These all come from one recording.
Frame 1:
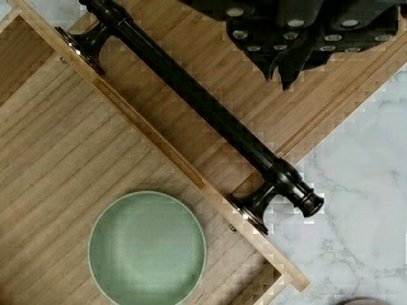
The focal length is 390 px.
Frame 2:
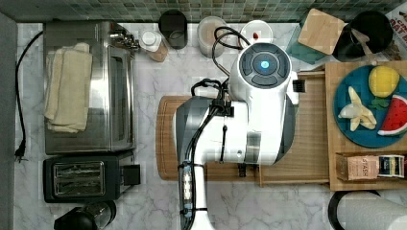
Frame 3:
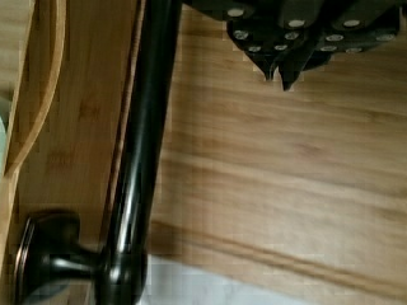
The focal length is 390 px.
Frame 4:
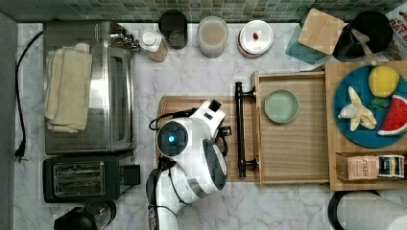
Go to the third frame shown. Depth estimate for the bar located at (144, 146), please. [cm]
Around 22.1 centimeters

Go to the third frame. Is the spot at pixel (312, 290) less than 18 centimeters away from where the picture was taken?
No

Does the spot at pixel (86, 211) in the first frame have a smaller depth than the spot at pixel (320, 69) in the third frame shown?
No

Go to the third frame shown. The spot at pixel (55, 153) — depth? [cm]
Around 23.2 centimeters

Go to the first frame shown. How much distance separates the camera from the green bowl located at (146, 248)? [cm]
Around 41.3 centimeters

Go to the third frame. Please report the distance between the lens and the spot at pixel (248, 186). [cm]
Around 27.1 centimeters

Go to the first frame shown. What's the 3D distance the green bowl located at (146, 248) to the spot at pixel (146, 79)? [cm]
Around 18.7 centimeters

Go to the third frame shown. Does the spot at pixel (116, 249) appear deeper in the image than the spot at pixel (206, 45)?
No

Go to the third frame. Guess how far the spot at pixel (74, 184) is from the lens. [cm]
Around 25.4 centimeters

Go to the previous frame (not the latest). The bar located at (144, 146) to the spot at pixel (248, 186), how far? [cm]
Around 8.6 centimeters

